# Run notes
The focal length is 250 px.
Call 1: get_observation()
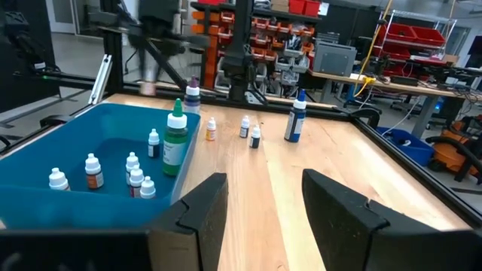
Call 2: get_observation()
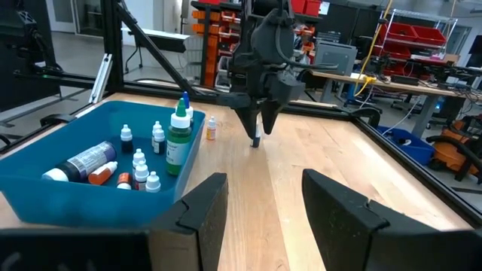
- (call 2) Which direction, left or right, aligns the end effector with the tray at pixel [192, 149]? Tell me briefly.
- Confirmed: left.
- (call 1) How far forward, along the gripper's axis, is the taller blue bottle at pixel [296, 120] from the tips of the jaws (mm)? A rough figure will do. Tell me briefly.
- I'd say 417 millimetres.
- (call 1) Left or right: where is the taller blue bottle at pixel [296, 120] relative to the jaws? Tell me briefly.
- I'd say right.
